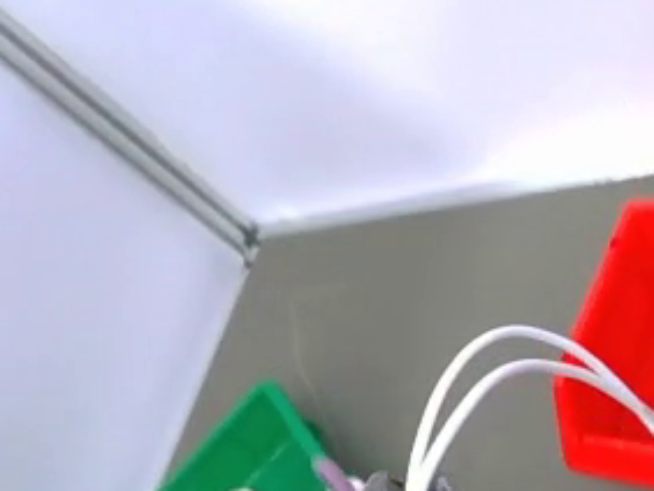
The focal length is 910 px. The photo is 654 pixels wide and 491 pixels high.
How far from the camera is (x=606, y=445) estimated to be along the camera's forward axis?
542mm

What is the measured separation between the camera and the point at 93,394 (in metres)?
0.95

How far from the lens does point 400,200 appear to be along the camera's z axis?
91.8 centimetres

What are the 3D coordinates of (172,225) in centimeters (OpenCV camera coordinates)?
(-16.7, -1.9, 104.0)

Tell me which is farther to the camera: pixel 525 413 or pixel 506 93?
pixel 506 93

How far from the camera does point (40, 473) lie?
0.89 m

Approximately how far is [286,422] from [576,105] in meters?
0.35

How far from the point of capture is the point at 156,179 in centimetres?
101.6

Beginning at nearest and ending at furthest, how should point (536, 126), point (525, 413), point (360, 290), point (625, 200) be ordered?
point (525, 413), point (625, 200), point (536, 126), point (360, 290)

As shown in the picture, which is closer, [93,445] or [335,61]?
[335,61]

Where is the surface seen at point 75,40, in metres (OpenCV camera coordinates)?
(-0.233, -0.189, 0.915)

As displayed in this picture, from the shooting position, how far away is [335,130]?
884 millimetres

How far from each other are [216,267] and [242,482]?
0.34 meters

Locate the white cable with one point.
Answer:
(611, 385)

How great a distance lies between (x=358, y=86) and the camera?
822 mm

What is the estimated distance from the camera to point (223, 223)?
1068mm

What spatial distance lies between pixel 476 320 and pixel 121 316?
41.0 cm

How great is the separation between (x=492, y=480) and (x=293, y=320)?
12.83 inches
